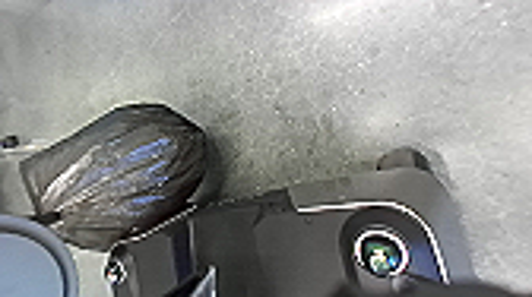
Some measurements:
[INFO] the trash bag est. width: 22 cm
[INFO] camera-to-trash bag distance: 54 cm
